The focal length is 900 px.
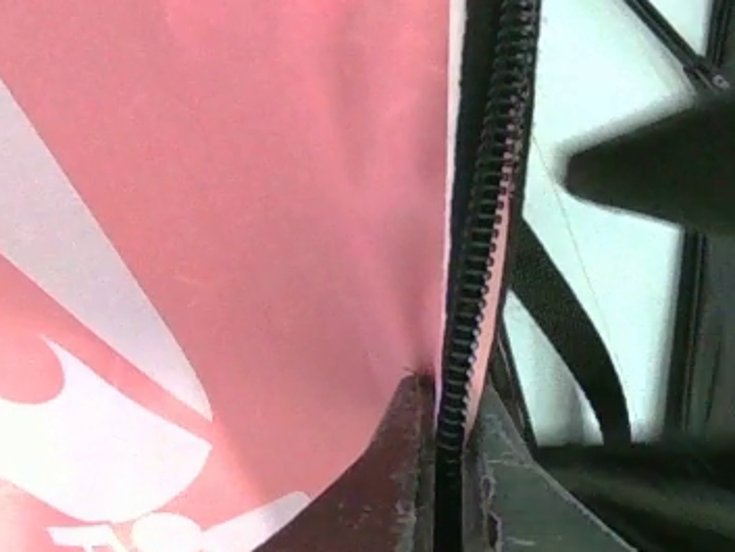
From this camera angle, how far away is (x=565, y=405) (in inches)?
12.54

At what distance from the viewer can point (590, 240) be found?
325 mm

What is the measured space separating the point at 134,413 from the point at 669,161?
6.01 inches

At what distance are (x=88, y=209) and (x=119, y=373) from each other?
0.144 ft

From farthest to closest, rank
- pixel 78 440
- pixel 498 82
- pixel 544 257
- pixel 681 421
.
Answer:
pixel 681 421
pixel 544 257
pixel 78 440
pixel 498 82

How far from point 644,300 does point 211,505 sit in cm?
18.1

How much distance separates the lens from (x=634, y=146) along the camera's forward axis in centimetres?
20.4

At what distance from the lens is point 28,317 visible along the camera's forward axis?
0.24 metres

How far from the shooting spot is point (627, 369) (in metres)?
0.33

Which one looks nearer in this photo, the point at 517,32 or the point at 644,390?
the point at 517,32

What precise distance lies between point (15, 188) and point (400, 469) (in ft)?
0.55

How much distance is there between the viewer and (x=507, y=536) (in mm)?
82

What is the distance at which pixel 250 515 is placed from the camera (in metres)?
0.25

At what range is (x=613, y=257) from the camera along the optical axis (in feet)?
1.09

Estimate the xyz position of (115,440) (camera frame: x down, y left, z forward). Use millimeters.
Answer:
(44, 66, 245)

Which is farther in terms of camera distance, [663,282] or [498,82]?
[663,282]

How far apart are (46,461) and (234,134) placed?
0.318ft

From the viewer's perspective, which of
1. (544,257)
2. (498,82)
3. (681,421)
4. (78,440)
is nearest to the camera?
(498,82)

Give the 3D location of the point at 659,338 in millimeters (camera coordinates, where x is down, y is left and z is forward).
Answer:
(25, -115, 341)

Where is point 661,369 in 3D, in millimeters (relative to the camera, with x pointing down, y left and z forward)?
(37, -116, 342)

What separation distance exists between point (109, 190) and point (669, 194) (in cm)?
14.3

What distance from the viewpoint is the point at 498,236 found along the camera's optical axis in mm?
109

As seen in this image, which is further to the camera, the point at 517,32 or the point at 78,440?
the point at 78,440
